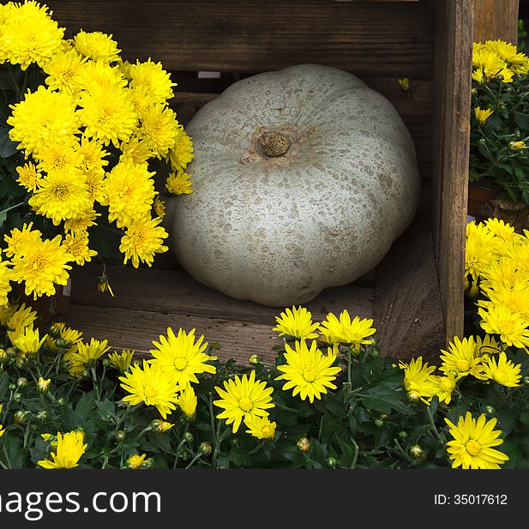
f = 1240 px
Operator: What's the minimum gripper opening that fits around the white pumpkin?
A. 65 mm B. 33 mm C. 131 mm D. 261 mm
Robot: D
